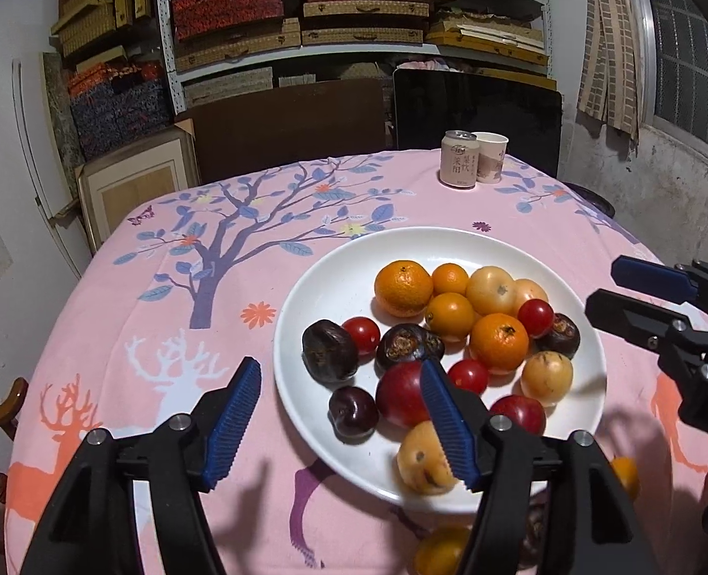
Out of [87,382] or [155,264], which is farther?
[155,264]

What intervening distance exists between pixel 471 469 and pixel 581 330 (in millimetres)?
212

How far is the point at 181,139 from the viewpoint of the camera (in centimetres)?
99.5

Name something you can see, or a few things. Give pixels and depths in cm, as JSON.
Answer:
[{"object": "dark brown fruit", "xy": [329, 350], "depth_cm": 18.9}, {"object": "white plate", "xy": [344, 278], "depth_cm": 27.0}, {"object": "drink can", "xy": [458, 159], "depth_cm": 43.9}]

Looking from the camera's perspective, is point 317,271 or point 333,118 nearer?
point 317,271

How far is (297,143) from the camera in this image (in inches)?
46.09

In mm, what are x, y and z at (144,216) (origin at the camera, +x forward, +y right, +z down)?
(461, -392, -135)

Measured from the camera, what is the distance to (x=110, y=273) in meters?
0.326

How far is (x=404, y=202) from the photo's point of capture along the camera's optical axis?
1.415ft

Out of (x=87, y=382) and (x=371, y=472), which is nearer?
(x=371, y=472)

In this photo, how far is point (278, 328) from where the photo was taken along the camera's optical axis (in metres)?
0.208

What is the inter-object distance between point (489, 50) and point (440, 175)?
3.805ft

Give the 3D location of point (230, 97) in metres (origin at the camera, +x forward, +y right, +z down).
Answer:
(1.006, -0.502, -0.792)

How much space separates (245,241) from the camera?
1.190ft

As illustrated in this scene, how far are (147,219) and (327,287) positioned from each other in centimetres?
42.1

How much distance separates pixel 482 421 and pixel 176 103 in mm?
1449

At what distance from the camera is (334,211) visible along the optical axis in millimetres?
417

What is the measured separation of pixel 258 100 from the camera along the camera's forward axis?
104.0cm
